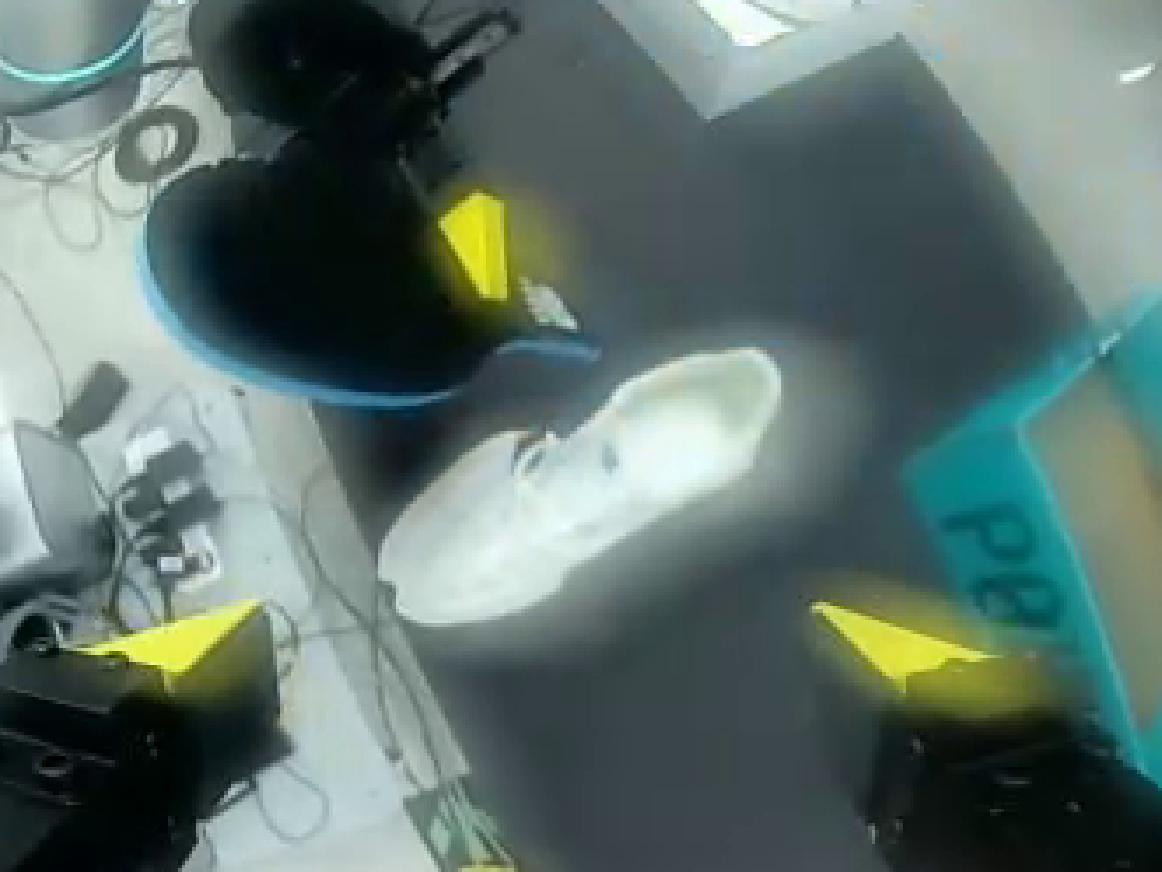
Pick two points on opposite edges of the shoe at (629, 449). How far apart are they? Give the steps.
Physical size ≈ 28.0 cm
Endpoints: (394, 596), (771, 361)
Size in the image = √((771 - 394)² + (596 - 361)²) = 444 px
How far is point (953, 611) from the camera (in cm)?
51.7
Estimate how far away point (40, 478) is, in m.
0.930
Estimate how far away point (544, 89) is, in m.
0.639
